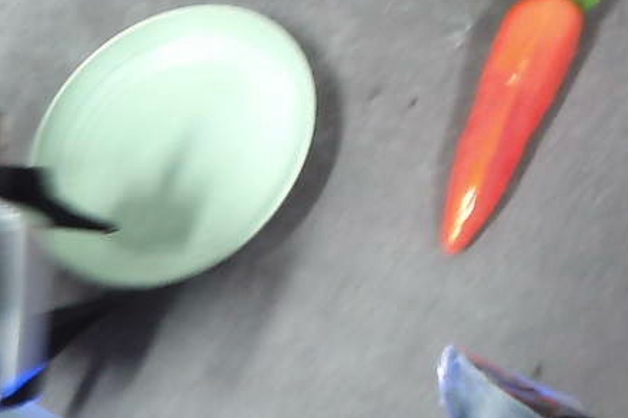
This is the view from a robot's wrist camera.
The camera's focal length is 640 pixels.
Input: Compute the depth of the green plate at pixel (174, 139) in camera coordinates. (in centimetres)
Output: Close to 43.4 cm.
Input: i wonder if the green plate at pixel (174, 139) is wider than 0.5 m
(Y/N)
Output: N
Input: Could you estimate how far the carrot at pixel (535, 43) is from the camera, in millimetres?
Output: About 325 mm from the camera.
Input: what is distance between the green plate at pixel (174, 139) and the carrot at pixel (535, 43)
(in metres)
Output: 0.221 m
